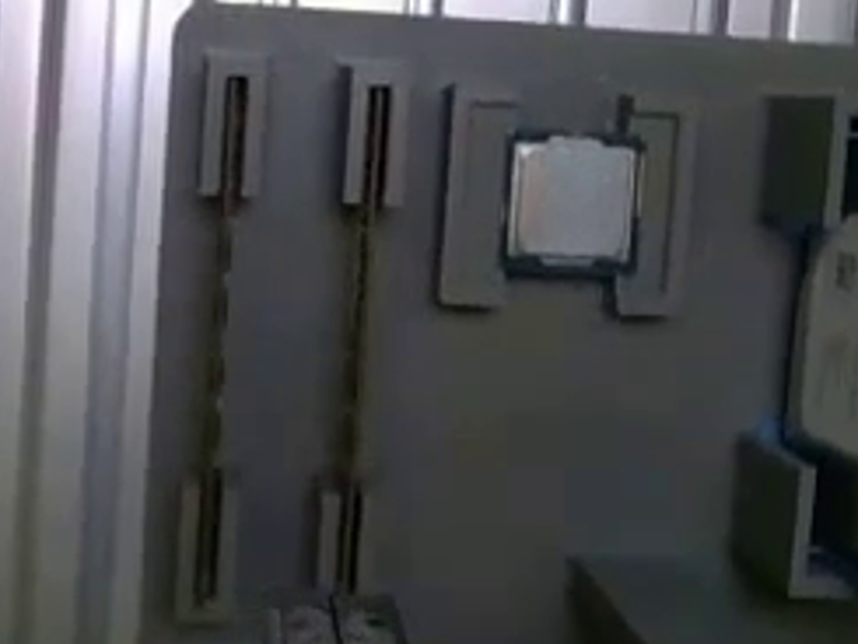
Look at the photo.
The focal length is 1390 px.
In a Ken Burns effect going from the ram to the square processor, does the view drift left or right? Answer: right
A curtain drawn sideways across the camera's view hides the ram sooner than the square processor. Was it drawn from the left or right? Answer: left
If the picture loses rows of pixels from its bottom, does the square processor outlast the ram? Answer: yes
